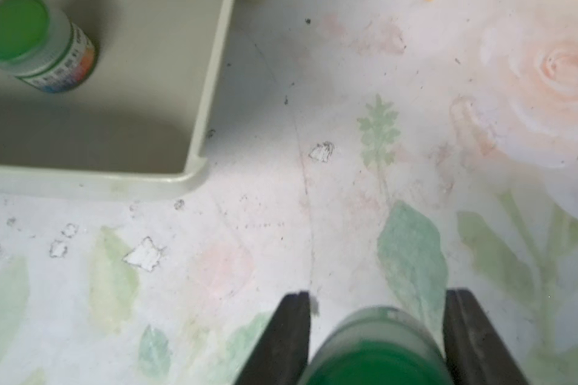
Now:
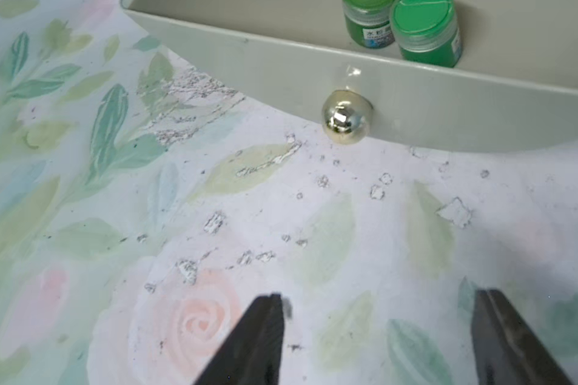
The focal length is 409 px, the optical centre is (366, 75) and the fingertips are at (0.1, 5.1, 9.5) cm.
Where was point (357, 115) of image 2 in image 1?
out of view
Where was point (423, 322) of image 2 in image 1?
out of view
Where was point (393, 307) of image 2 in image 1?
[68, 378]
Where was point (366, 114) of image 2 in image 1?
out of view
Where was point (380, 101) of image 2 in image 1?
out of view
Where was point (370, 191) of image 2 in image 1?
[50, 249]
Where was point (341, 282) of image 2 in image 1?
[8, 366]
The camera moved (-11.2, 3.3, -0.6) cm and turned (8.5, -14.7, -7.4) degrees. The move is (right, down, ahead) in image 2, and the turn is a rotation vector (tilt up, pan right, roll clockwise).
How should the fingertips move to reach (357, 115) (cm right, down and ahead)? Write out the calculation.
Same point in image 1: out of view, so can't triangulate
Depth by eye ~ 17.6 cm
Right of the camera = (x - centre x) * depth / focal length = (357 - 366) * 17.6 / 409 = -0.4 cm
Down from the camera = (y - centre y) * depth / focal length = (115 - 75) * 17.6 / 409 = 1.7 cm
Offset = (right, down, depth) - fingertips = (-0.4, 1.7, 17.6) - (0.1, 5.1, 9.5) = (-0.5, -3.4, 8.1) cm
If I closed now, would that point be between the fingertips? no
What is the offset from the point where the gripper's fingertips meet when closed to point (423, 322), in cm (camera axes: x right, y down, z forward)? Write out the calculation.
Same point in image 1: out of view, so can't triangulate
Depth by eye ~ 18.7 cm
Right of the camera ~ 2.6 cm
Down from the camera ~ 10.5 cm
Offset = (right, down, depth) - fingertips = (2.6, 10.5, 18.7) - (0.1, 5.1, 9.5) = (2.5, 5.4, 9.2) cm
If I closed now, would that point be between the fingertips? no
